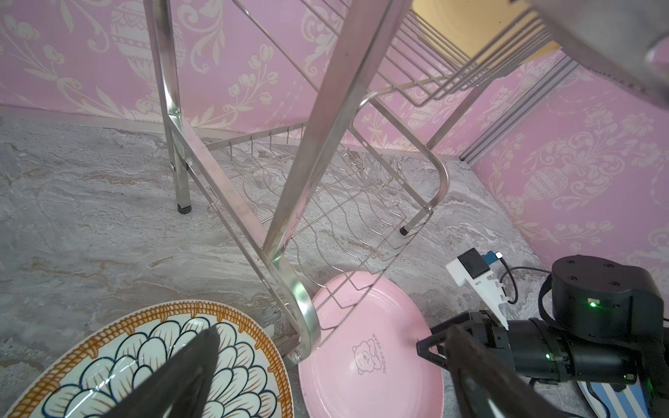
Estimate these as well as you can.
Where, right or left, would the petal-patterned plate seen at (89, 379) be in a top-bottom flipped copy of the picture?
left
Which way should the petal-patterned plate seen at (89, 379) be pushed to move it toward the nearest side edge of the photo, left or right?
left
